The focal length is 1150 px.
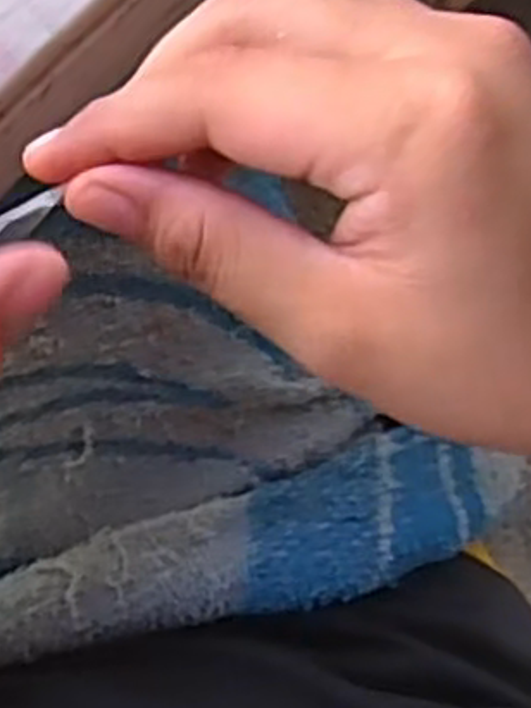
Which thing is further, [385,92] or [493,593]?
[493,593]

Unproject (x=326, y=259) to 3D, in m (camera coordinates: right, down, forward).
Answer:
(0.011, -0.017, 0.204)

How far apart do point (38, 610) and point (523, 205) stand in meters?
0.242

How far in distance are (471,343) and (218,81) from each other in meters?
0.063

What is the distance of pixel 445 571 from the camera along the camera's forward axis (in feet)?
1.434

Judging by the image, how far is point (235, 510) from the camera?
38.8 centimetres

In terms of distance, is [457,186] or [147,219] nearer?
[457,186]

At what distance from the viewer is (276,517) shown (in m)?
0.387

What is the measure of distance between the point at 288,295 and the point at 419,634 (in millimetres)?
235

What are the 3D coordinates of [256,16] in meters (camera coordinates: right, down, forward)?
(-0.002, -0.062, 0.204)

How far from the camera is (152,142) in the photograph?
0.666 ft

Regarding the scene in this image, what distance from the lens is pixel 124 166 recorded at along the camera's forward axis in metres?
0.206

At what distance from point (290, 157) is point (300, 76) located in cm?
1.4

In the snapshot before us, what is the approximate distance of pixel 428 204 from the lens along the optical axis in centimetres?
18.7

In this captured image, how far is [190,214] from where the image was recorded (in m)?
0.204

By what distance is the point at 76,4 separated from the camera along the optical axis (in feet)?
0.831

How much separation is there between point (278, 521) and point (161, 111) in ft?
0.697

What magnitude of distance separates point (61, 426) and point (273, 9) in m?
0.223

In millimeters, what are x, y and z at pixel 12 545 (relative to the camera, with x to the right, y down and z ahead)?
(-86, 64, 400)

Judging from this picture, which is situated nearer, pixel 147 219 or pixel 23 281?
pixel 23 281

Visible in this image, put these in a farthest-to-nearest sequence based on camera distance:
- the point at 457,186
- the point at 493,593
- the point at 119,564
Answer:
the point at 493,593, the point at 119,564, the point at 457,186

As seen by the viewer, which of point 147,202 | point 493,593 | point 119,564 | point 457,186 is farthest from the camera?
point 493,593

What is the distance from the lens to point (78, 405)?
1.293 ft
